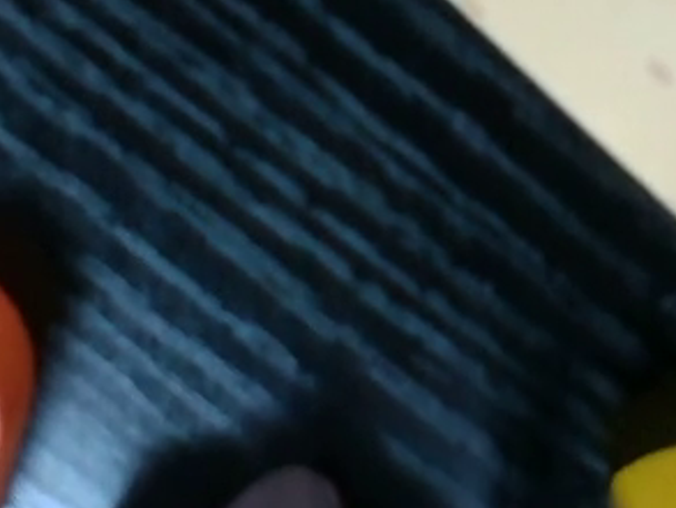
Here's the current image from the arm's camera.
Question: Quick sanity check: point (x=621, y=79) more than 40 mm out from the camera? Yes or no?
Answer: Yes

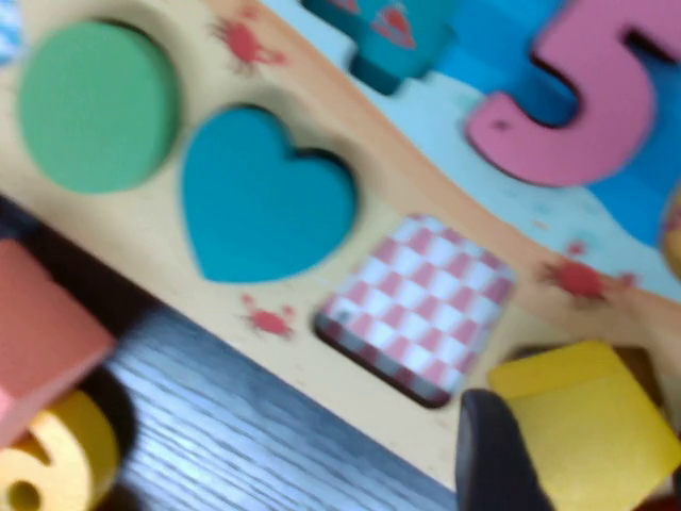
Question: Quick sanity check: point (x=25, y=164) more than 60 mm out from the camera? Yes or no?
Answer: Yes

